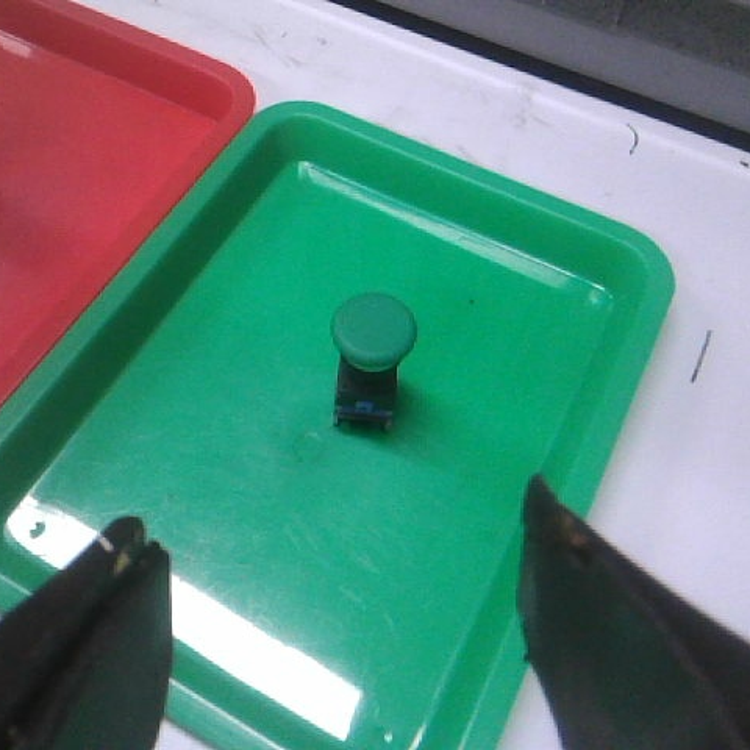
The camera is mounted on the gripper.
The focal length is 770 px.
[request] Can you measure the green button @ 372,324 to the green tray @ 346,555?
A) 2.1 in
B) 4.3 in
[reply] B) 4.3 in
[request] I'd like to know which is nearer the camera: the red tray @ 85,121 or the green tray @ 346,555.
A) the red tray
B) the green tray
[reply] B) the green tray
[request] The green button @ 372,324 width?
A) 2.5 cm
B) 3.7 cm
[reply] B) 3.7 cm
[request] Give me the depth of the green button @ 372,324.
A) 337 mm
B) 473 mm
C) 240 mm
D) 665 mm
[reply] A) 337 mm
